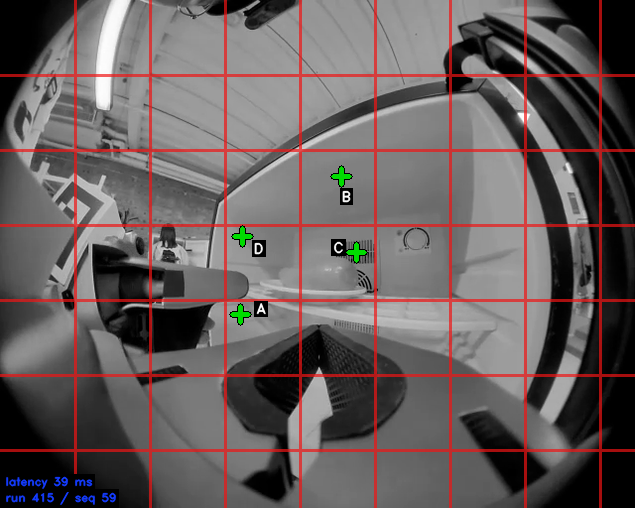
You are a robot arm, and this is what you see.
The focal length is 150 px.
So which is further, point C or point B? point C
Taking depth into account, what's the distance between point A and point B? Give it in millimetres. 300
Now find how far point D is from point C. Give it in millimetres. 233
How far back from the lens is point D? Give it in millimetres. 281
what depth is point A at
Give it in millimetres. 268
